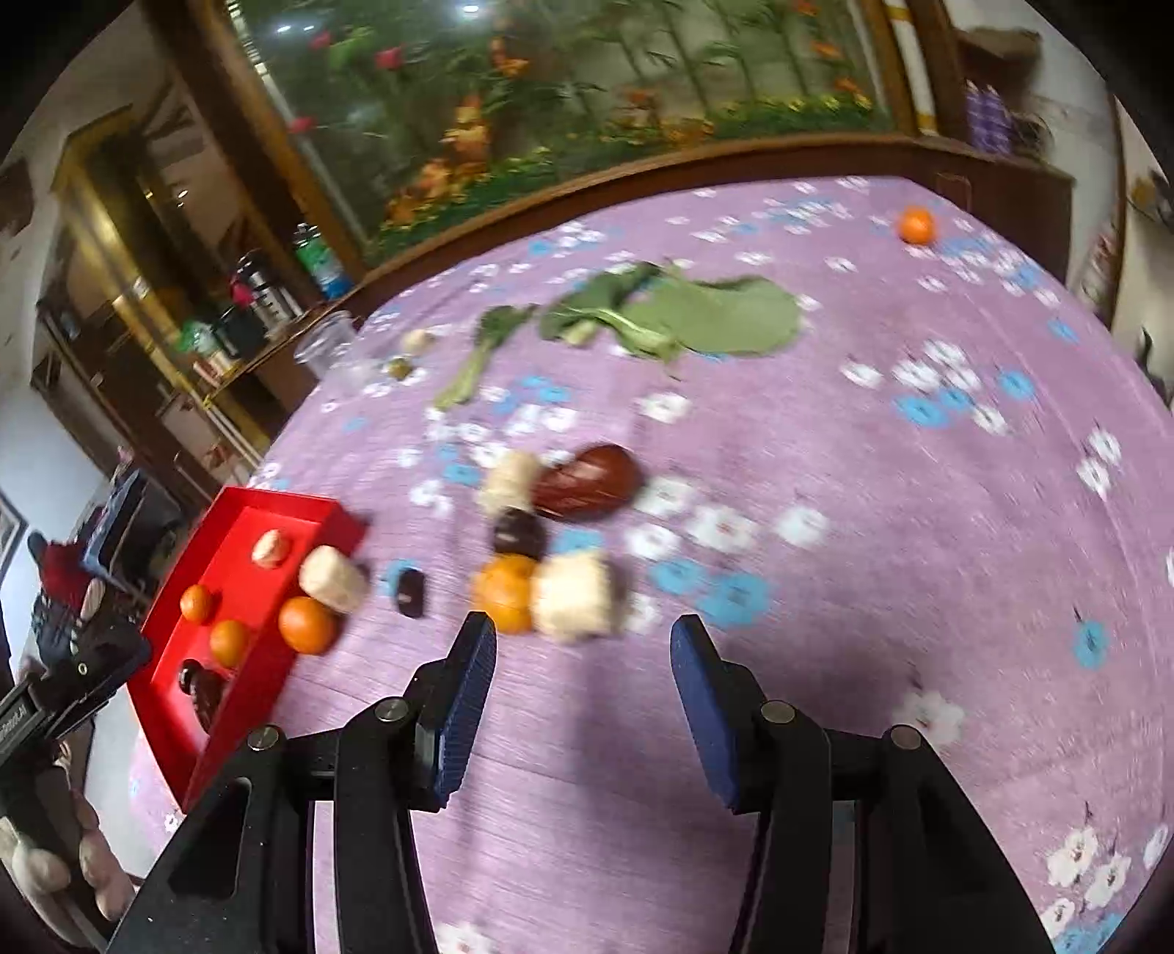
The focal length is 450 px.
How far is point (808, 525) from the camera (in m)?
0.167
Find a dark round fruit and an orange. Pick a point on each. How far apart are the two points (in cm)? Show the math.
Dark round fruit: pixel (519, 531), depth: about 19.7 cm
Orange: pixel (307, 624), depth: about 20.7 cm
Offset in the image plane: about 13.2 cm
Depth offset = 20.7 - 19.7 = 1.0 cm
Distance = sqrt(offset in the image plane^2 + depth offset^2) = sqrt(13.2^2 + 1.0^2) = 13.2 cm
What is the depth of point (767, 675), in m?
0.138
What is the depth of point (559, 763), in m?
0.144
